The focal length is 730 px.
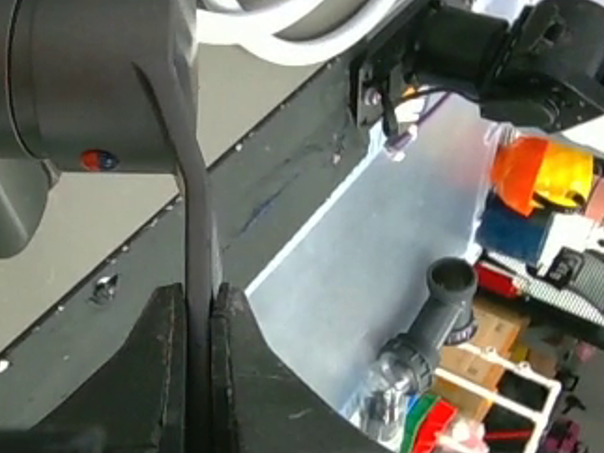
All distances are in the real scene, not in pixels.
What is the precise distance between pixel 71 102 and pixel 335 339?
1.980ft

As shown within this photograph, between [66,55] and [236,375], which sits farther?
[66,55]

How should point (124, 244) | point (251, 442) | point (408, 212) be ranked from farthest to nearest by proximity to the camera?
point (408, 212)
point (124, 244)
point (251, 442)

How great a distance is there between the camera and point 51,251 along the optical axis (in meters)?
0.327

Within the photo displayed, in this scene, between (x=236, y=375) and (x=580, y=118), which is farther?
(x=580, y=118)

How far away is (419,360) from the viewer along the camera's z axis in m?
0.875

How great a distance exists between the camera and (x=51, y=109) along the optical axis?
14.2 centimetres

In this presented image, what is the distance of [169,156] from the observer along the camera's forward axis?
148 mm

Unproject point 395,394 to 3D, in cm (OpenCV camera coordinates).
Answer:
(10.5, 19.4, 87.3)

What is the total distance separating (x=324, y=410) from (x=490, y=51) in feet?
1.620

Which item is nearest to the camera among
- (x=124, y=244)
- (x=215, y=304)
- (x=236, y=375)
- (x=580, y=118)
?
(x=236, y=375)

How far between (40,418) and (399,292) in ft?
1.812

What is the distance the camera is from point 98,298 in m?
0.368

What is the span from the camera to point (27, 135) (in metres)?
0.146

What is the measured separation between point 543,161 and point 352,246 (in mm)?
407

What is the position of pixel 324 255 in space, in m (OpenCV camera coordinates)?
(0.017, 0.024, 0.613)

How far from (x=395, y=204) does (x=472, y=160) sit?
0.756 ft

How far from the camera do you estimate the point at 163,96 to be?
141mm

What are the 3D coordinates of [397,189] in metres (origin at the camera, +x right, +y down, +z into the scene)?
(0.088, -0.035, 0.709)

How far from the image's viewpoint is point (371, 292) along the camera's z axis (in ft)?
2.508

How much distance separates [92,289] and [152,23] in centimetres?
24.3

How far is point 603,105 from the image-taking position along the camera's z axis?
0.509 metres

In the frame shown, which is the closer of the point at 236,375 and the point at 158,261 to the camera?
the point at 236,375
